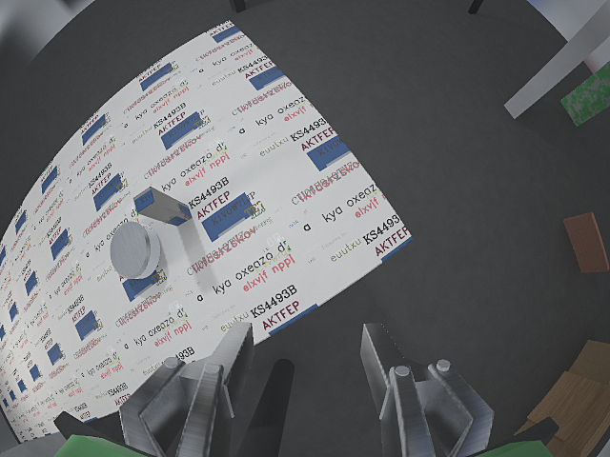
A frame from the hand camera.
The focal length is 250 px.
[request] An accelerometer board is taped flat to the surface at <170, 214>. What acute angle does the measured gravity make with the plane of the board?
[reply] 0°.
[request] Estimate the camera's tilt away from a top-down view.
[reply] 9°.
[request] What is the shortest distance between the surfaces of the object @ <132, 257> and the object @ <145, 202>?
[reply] 3.6 cm.
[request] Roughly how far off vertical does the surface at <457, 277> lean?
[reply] 90°.
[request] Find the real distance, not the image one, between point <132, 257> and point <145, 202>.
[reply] 11.3 cm.
